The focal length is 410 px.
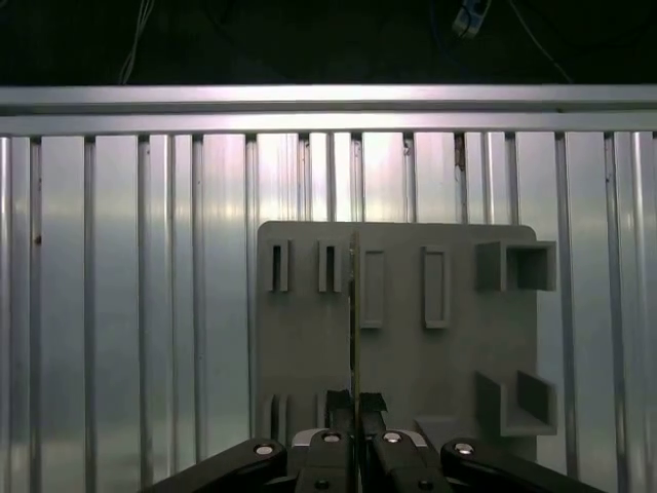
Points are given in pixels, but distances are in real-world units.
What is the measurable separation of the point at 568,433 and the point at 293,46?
112.3 cm

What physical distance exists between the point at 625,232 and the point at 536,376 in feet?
0.449

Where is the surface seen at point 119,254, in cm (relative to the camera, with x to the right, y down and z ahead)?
(-15.3, 0.1, 29.8)

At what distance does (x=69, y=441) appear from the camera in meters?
0.292

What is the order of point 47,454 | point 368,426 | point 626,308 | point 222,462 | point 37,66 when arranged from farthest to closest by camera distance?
point 37,66
point 626,308
point 47,454
point 368,426
point 222,462

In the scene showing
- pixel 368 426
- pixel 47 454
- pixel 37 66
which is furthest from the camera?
pixel 37 66

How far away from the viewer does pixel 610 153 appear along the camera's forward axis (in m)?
0.319

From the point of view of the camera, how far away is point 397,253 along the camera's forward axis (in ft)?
0.973

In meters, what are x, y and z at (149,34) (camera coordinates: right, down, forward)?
(-0.494, -0.607, 1.121)

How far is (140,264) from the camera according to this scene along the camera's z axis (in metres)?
0.300

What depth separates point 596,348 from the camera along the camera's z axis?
1.013ft

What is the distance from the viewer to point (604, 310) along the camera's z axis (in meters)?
0.310

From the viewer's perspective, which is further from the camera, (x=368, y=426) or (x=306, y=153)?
(x=306, y=153)

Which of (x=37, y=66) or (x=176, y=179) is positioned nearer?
(x=176, y=179)

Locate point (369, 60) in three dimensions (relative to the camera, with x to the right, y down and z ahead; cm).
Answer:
(11.8, -53.8, 113.3)

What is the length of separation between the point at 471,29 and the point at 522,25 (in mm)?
152

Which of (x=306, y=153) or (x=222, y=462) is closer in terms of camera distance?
(x=222, y=462)

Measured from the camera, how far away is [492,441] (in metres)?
0.293

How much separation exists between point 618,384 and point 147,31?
130.4 cm

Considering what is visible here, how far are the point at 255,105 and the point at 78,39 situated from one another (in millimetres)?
1133

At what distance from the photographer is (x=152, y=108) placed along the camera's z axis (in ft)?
1.007

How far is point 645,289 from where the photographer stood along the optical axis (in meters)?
0.313

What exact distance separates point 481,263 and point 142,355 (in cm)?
25.6
